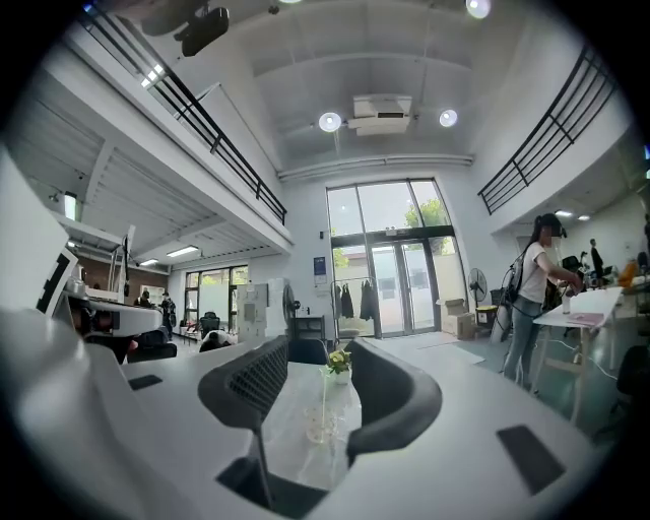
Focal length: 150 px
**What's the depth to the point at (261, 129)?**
273 centimetres

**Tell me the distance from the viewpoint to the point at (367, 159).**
360 centimetres

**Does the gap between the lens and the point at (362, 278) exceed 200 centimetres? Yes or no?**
yes

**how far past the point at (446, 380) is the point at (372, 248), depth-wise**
255 centimetres

